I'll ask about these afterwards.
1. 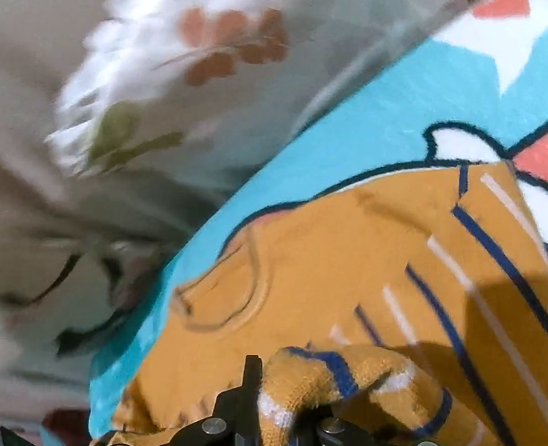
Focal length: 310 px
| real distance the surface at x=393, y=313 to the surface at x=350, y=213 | 7.4 cm |
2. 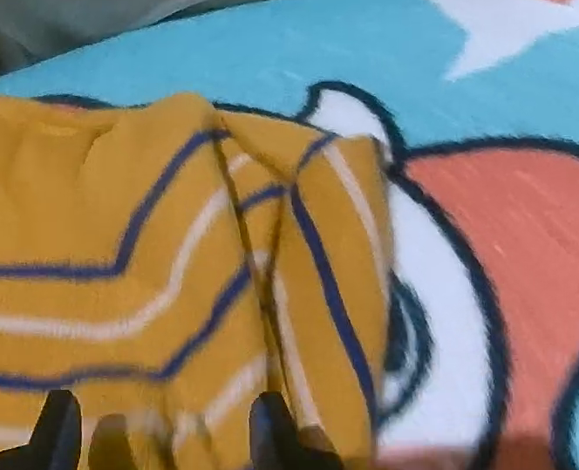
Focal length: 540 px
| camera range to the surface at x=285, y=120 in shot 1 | 26.7 cm |
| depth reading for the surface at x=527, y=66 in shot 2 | 23.8 cm |
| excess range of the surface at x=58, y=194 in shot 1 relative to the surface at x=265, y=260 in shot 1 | 5.3 cm |
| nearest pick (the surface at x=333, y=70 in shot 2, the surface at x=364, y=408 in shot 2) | the surface at x=364, y=408 in shot 2 |
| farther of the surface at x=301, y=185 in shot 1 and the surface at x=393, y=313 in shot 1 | the surface at x=301, y=185 in shot 1 |
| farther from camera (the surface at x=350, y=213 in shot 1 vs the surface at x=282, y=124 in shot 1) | the surface at x=282, y=124 in shot 1 |
